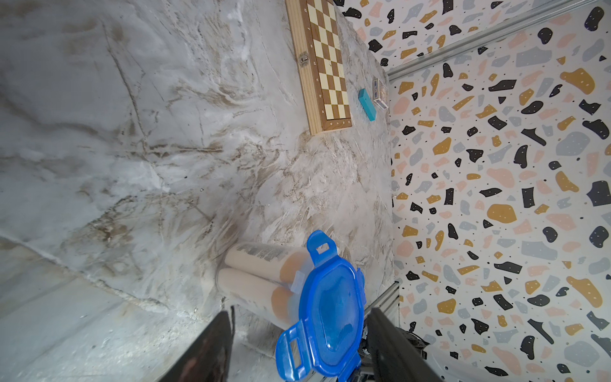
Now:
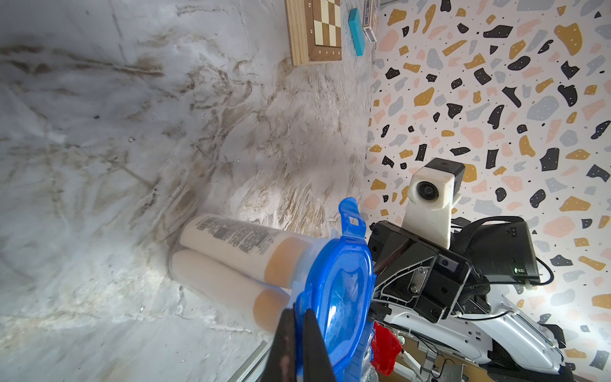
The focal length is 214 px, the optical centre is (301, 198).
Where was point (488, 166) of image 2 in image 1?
[526, 205]
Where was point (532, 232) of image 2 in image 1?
[605, 277]
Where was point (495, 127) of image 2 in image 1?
[523, 166]
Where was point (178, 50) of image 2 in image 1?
[232, 136]
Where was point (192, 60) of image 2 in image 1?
[240, 141]
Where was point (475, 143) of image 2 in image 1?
[505, 183]
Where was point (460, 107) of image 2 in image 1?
[481, 151]
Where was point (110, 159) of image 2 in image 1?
[189, 201]
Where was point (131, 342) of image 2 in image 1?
[186, 336]
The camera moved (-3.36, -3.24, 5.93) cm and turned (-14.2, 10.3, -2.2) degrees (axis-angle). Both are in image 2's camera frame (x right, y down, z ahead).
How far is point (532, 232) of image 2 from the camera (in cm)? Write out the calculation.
Match in image 1: (605, 277)
Lens distortion: small, but non-square pixels can throw off triangulation
Depth by eye ≈ 61.4 cm
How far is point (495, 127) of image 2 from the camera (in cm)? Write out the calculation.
Match in image 1: (523, 166)
Lens distortion: small
With the camera's turn undone = (523, 166) rotated by (14.2, -10.3, 2.2) degrees = (467, 125)
Disparity in x = 467 − 495 = -28 px
Pixels from centre = 467 − 301 = 166 px
Depth = (focal length × move right − pixels from centre × move ahead) / disparity = (214 × (-3.36) − 166 × 5.93) / (-28) = (-719.04 − 984.38) / (-28) = -1703.42 / (-28) = 60.8 cm
